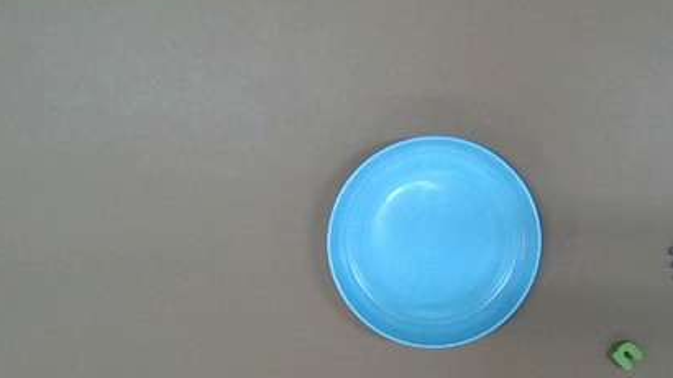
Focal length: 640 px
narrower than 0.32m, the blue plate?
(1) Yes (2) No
(1) Yes
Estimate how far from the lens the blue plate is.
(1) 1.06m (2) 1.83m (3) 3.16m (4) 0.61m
(4) 0.61m
